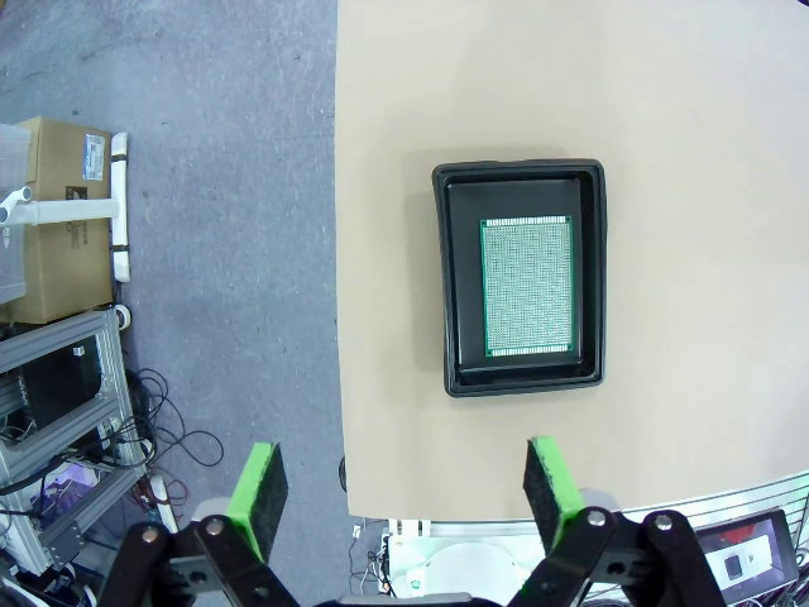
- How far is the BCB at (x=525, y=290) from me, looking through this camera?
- 38.3 cm
